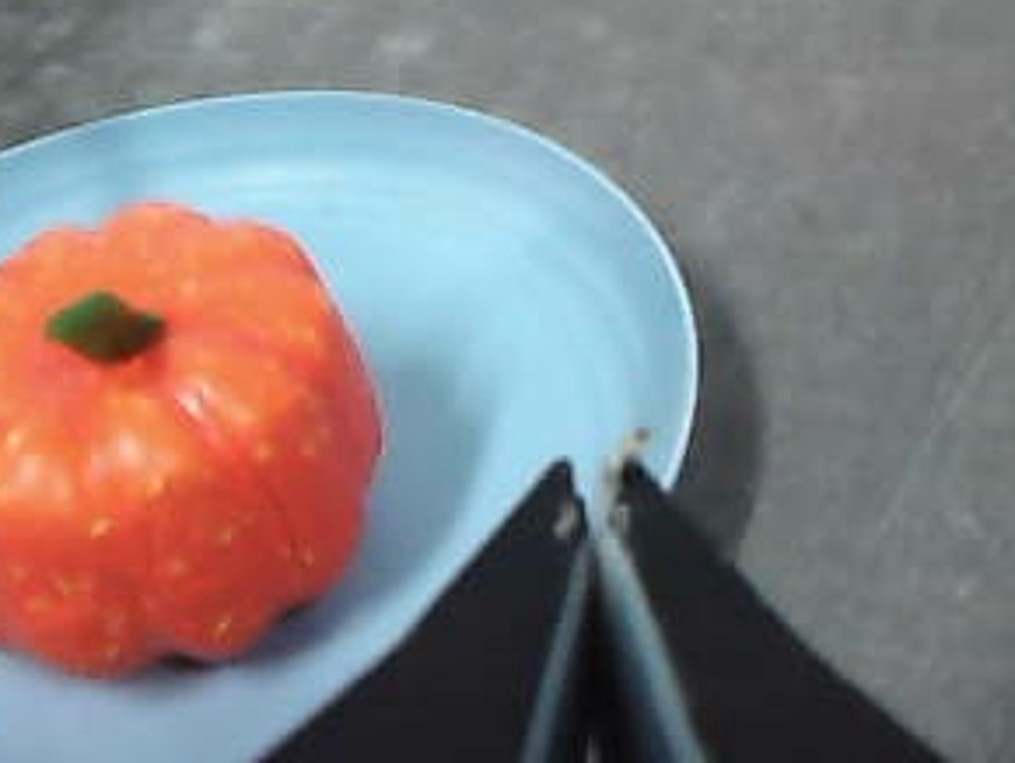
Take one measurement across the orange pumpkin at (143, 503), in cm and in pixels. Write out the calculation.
True size ≈ 7.6 cm
Endpoints: (61, 230), (190, 655)
Size in pixels = √((190 − 61)² + (655 − 230)²) = 444 px
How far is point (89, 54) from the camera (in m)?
0.444
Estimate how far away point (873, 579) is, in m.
0.266
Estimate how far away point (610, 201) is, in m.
0.320
